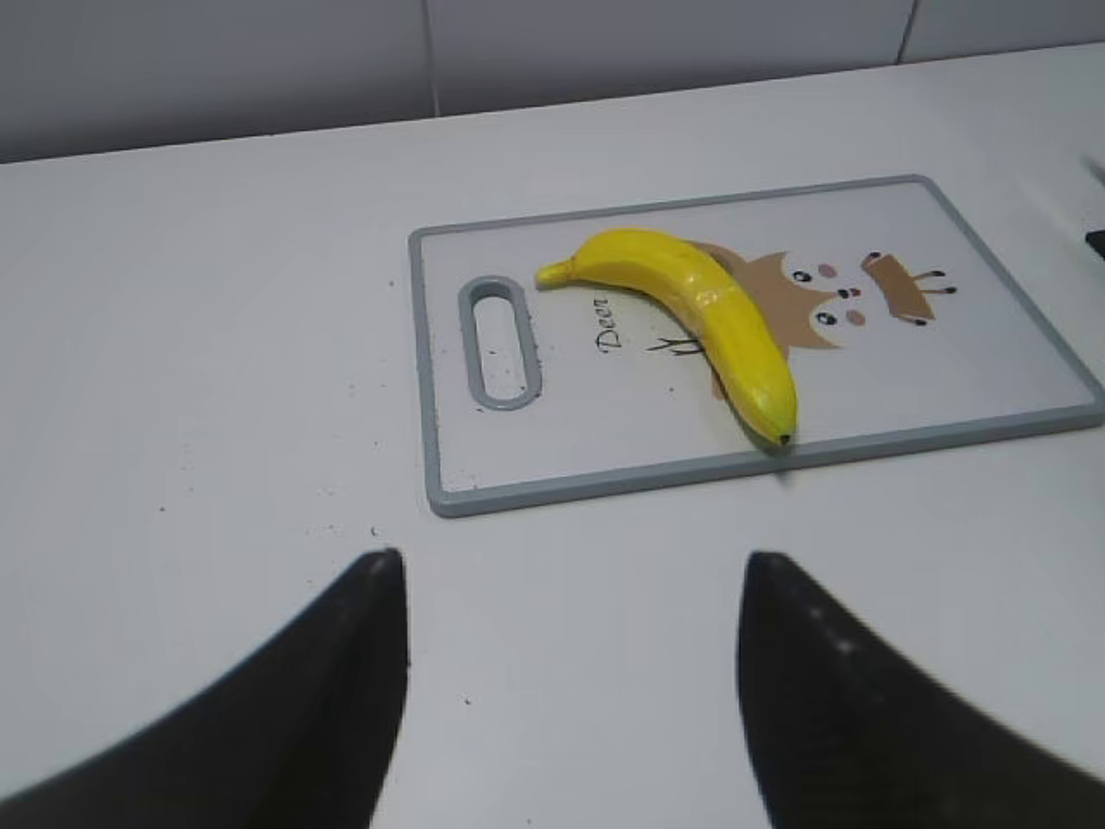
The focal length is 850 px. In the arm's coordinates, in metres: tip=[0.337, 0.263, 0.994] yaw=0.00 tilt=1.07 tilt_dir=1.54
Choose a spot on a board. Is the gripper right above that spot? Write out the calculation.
Board: at (520, 468)
Going straight down, the gripper lands: below the image
Gap right in the image ≈ -0.008 m
Gap up in the image ≈ 0.199 m
Image right, in the arm's axes = (cos(yaw), sin(yaw)) = (cos(0.00), sin(0.00)) = (1.000, 0.000)
Image up, in the arm's axes = (-sin(yaw), cos(yaw)) = (0.000, 1.000)
Move = gap right × image right + gap up × image up = -0.008 × (1.000, 0.000) + 0.199 × (0.000, 1.000) = (-0.008, 0.199) m
New position = tip + move = (0.337, 0.263) + (-0.008, 0.199) = (0.329, 0.462) m
Length of the move = √((-0.008)² + 0.199²) = 0.199 m
Lined up (within 0.02 m)? 0.199 ≥ 0.02, so no
